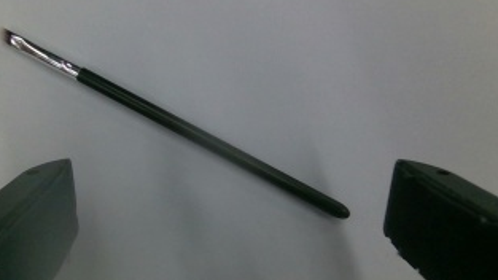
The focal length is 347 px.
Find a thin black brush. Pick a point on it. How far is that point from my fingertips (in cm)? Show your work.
Where the fingertips would meet: at (226, 171), depth ≈ 11.2 cm
Thin black brush: at (182, 124), depth ≈ 13.3 cm
Ahead = object depth - fingertip depth = 13.3 - 11.2 = 2.1 cm
Right of the fingertips ≈ -1.6 cm
Down from the fingertips ≈ -1.6 cm
Total distance = sqrt(ahead^2 + right^2 + down^2) = sqrt(2.1^2 + (-1.6)^2 + (-1.6)^2) = 3.1 cm
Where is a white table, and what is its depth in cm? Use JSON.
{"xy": [342, 56], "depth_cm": 13.7}
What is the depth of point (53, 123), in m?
0.136
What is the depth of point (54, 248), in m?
0.080
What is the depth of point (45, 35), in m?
0.138
